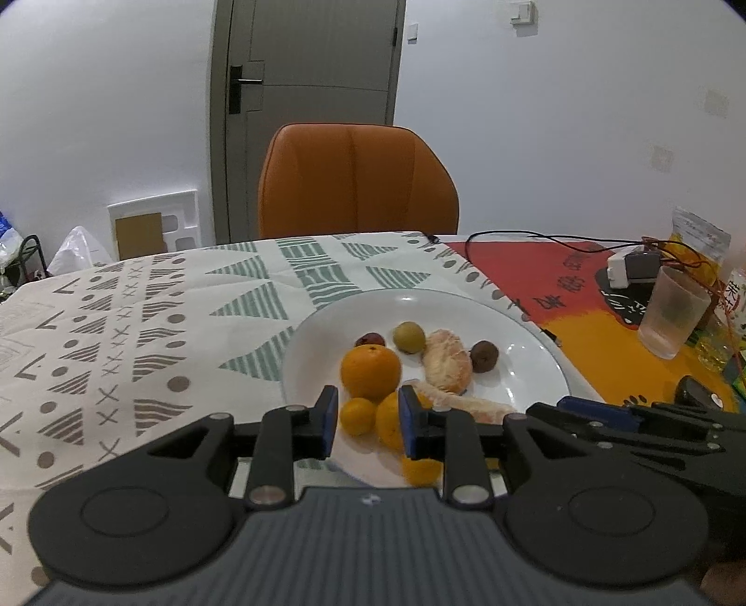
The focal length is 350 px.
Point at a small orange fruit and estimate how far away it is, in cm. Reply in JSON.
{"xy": [358, 413], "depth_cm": 21.6}
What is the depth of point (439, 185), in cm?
78.8
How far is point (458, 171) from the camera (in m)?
1.247
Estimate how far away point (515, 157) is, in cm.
96.2
